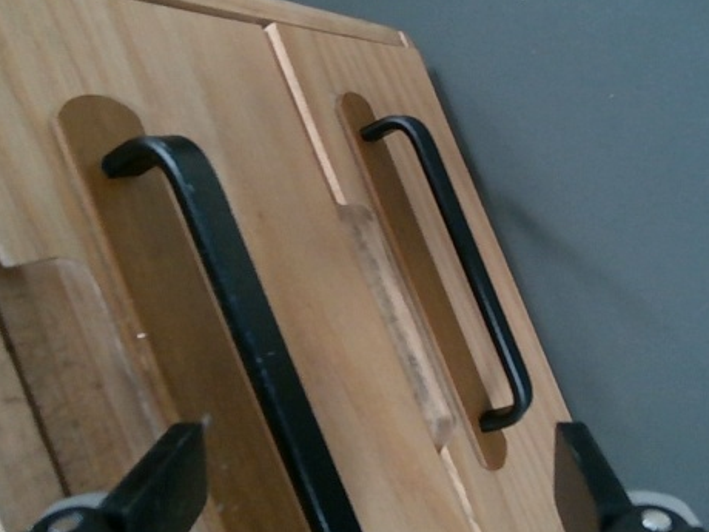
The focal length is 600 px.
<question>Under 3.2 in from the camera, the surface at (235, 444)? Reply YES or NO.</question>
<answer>NO.</answer>
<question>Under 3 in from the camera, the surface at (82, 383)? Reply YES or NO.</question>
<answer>NO.</answer>
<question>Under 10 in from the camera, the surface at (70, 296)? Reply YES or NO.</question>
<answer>YES.</answer>
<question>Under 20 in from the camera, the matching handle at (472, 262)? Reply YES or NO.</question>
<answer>YES.</answer>
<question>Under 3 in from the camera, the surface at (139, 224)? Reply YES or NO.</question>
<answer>NO.</answer>
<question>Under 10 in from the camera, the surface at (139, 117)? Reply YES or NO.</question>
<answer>YES.</answer>
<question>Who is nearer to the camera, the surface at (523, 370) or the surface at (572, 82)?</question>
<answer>The surface at (523, 370), I think.</answer>
